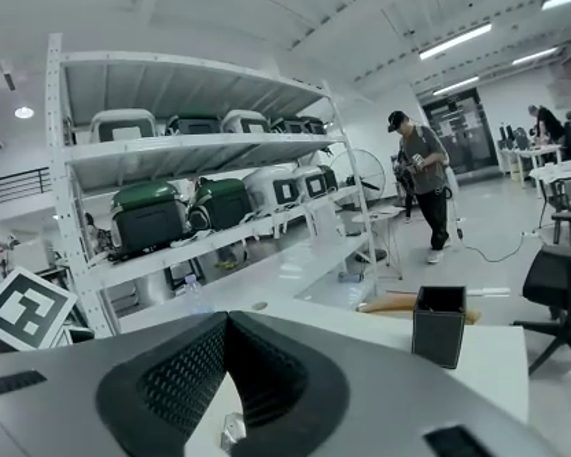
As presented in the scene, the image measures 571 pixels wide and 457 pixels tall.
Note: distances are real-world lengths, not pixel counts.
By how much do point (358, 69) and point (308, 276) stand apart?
3826 millimetres

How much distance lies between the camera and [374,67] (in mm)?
3199

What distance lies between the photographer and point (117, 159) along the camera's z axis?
60.9 cm

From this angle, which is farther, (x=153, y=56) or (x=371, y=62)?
(x=371, y=62)

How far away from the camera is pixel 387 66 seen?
10.331ft

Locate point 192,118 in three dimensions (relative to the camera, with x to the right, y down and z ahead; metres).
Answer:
(-0.436, -0.546, 0.862)

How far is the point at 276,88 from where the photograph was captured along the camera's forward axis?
1.259 m

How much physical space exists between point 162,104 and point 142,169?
0.467 m

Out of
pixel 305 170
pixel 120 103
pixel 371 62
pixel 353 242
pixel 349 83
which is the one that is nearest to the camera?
pixel 120 103

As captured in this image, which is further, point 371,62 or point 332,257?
point 371,62

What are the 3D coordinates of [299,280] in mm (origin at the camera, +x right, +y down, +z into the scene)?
(85, 292, 1181)

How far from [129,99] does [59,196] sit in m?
0.741

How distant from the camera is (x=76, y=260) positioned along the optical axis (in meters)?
0.404

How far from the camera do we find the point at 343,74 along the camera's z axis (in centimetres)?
324.0

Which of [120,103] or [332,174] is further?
[332,174]

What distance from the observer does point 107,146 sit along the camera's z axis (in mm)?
472

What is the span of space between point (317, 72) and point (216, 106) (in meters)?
2.334

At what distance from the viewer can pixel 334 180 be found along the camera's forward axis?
1.780 meters

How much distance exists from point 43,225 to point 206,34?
6.198 meters

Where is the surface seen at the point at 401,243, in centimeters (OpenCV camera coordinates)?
(161.1, 22.2, 285.0)

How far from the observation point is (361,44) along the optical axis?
239.3 cm

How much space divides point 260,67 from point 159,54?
1758 millimetres

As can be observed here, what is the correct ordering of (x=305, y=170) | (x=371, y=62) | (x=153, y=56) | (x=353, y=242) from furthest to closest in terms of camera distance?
(x=371, y=62) → (x=353, y=242) → (x=305, y=170) → (x=153, y=56)
